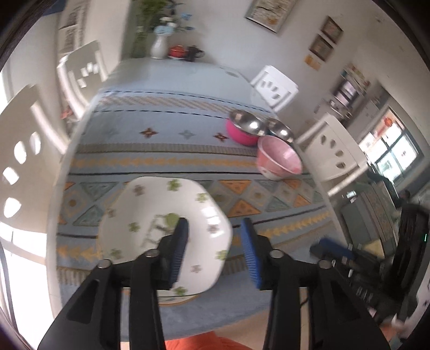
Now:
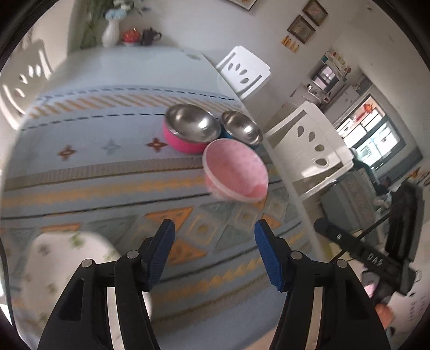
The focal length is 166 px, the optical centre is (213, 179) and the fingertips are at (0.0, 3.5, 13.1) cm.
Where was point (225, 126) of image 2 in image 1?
[269, 128]
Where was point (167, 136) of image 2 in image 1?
[230, 131]
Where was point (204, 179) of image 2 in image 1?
[256, 164]
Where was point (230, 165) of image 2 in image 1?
[276, 153]
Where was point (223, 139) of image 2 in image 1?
[269, 136]
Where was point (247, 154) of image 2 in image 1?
[286, 148]
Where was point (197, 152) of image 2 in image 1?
[250, 144]
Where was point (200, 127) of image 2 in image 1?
[252, 127]
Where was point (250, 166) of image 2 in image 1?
[288, 156]
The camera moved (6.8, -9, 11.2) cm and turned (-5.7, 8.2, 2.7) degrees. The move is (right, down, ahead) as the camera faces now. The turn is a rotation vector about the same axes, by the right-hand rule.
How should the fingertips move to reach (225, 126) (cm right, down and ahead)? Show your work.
Match in image 1: (269, 128)
Lens distortion: too large to triangulate
Estimated depth ≈ 34.8 cm
Right of the camera ≈ 2.8 cm
Down from the camera ≈ -11.5 cm
Offset = (right, down, depth) - fingertips = (2.8, -11.5, 34.8) - (0.0, 3.5, 13.1) = (2.8, -15.0, 21.7) cm
Between the fingers? no
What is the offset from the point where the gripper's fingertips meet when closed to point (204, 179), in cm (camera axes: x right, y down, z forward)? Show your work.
Match in image 1: (256, 164)
Lens distortion: small
Corrected for the turn = (256, 164) rotated by (5.7, -8.2, -2.7) degrees = (231, 146)
Shift in y = 146 - 179 = -33 px
Pixels from centre = 146 - 179 = -33 px
Depth = (focal length × move down - pixels from centre × move ahead) / shift = (166 × (-9) - (-33) × 11.2) / (-33) = (-1494 - (-369.6)) / (-33) = -1124.4 / (-33) = 34.1 cm
Right of the camera = (x - centre x) × depth / focal length = (204 - 213) × 34.1 / 166 = -1.8 cm
Down from the camera = (y - centre y) × depth / focal length = (179 - 179) × 34.1 / 166 = 0.0 cm
Offset = (right, down, depth) - fingertips = (-1.8, 0.0, 34.1) - (0.0, 3.5, 13.1) = (-1.8, -3.5, 21.0) cm
Between the fingers? no
